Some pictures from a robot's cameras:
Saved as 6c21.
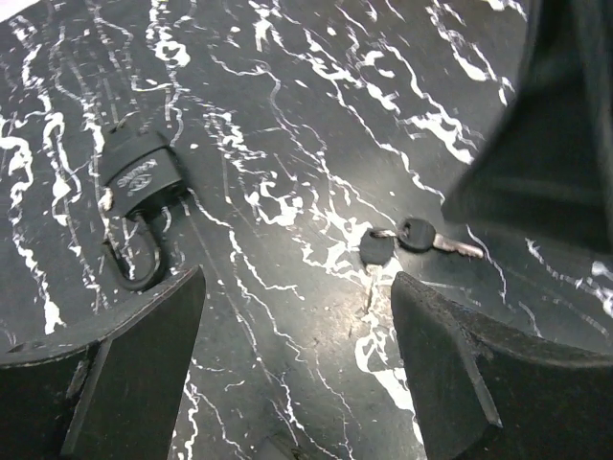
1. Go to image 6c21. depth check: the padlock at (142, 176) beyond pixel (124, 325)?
Yes.
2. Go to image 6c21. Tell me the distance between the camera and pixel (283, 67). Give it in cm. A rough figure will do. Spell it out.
Thirty-two centimetres.
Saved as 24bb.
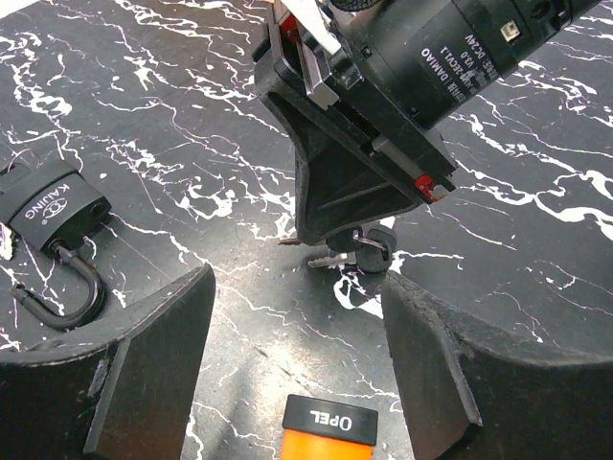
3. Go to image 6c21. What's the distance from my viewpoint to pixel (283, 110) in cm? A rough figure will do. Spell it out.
Thirty centimetres.
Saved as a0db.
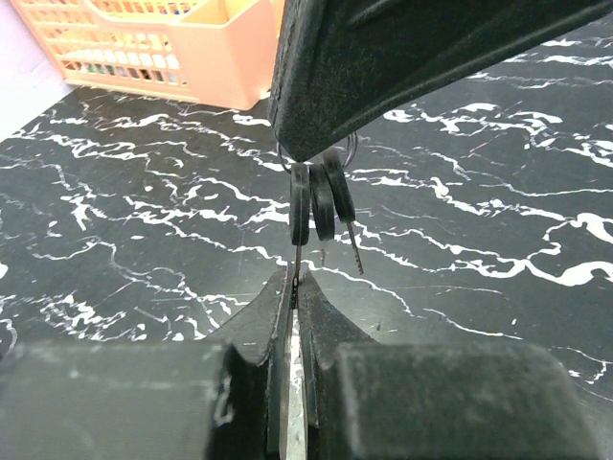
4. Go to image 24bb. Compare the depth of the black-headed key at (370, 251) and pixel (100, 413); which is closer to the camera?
Pixel (100, 413).
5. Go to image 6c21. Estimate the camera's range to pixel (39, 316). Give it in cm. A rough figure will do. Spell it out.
Twenty-eight centimetres.
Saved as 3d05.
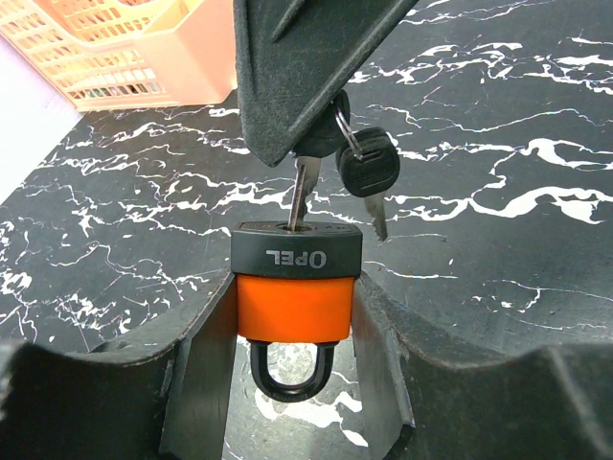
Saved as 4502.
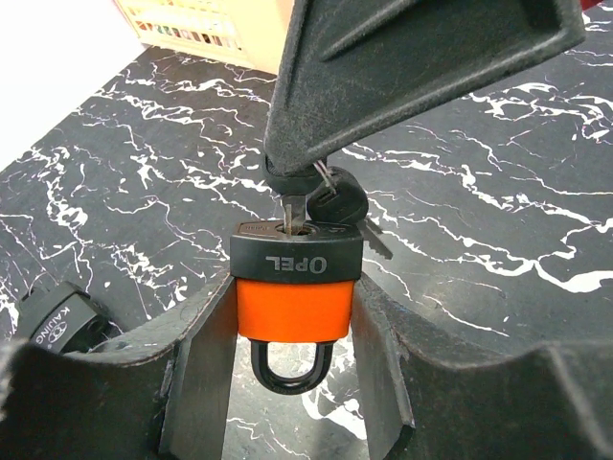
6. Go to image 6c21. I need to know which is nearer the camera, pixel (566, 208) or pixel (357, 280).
Pixel (566, 208).
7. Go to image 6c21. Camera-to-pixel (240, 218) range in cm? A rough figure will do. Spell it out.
Twenty-eight centimetres.
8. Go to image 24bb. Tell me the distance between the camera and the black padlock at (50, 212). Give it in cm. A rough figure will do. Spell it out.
Twenty-four centimetres.
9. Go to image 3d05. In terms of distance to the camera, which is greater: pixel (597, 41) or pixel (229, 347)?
Pixel (597, 41).
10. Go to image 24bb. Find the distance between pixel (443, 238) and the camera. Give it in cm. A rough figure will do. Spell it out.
Twenty-six centimetres.
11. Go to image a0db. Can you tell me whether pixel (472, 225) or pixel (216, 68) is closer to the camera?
Pixel (472, 225).
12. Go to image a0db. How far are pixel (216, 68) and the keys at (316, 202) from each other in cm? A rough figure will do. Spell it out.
Thirty-three centimetres.
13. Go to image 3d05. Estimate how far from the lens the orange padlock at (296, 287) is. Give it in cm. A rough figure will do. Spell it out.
Thirteen centimetres.
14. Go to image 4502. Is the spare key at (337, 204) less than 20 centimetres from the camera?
Yes.
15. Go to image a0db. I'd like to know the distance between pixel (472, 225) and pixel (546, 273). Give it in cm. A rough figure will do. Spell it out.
Five centimetres.
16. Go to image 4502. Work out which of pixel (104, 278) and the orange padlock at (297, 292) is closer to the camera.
The orange padlock at (297, 292).
